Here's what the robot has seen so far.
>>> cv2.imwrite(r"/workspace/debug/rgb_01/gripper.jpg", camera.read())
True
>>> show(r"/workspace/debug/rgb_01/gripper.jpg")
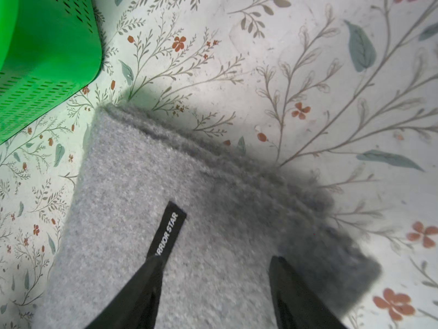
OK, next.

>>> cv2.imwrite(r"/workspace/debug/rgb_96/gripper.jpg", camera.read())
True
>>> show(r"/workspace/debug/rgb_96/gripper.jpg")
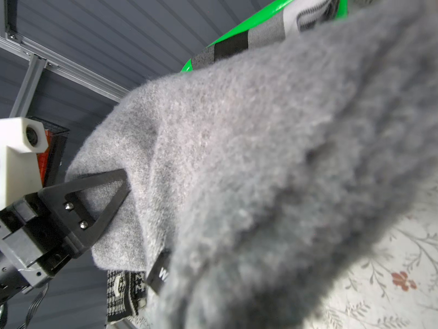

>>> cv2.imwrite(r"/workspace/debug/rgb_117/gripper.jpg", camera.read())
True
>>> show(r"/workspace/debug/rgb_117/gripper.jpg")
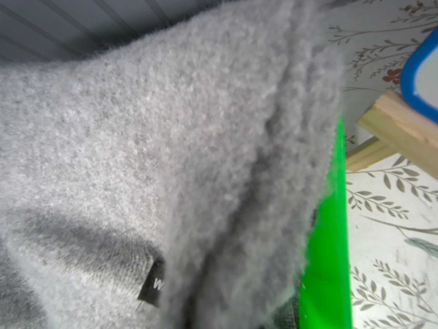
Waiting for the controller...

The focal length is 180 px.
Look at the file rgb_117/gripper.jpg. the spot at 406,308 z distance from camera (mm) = 153
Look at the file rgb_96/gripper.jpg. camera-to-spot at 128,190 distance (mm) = 188
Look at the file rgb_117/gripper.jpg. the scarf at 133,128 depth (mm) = 101
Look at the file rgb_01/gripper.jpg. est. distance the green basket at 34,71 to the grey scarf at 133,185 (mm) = 136
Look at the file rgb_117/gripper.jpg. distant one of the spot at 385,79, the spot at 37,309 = spot at 385,79
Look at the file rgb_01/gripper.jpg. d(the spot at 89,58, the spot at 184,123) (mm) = 128
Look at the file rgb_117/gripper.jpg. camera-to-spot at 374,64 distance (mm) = 178
